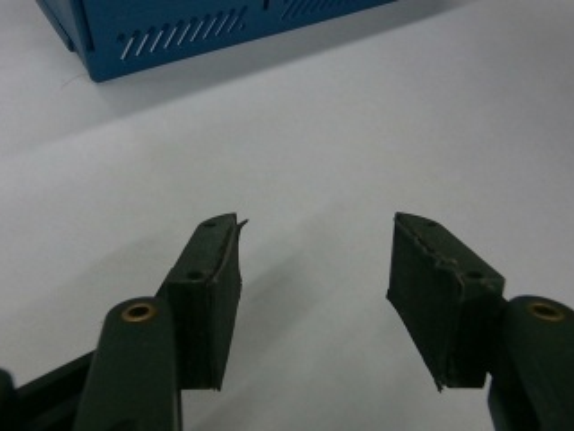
Input: Order the point at x=191, y=162 and the point at x=88, y=277 by distance to the camera: which is closest?
A) the point at x=88, y=277
B) the point at x=191, y=162
Output: A)
Input: Depth order question: does the point at x=241, y=385 come after the point at x=547, y=218 going away from the camera?
A) Yes
B) No
Output: B)
Input: The point at x=189, y=209 — depth?
A) 0.143 meters
B) 0.202 meters
C) 0.072 meters
D) 0.102 meters
Output: A)
Input: How far away from the viewer does the point at x=180, y=58 sit?
A) 0.087 meters
B) 0.181 meters
Output: B)
Input: Give me the range from the camera to the point at x=42, y=42.
A) 0.170 meters
B) 0.349 meters
C) 0.717 meters
Output: A)
